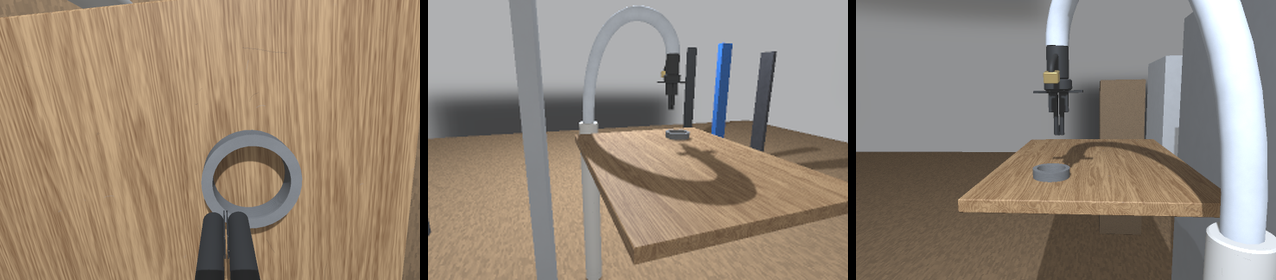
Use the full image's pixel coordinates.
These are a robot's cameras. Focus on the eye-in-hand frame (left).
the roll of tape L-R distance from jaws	right by 5.0 cm
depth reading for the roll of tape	25.0 cm
